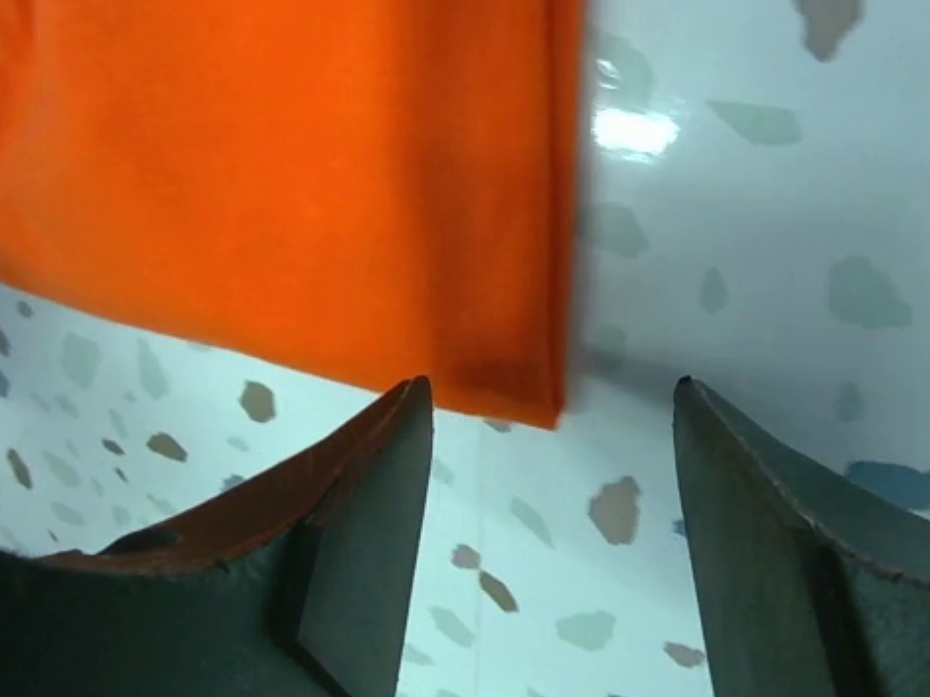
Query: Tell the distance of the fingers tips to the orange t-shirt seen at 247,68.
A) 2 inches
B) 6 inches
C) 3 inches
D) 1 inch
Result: C
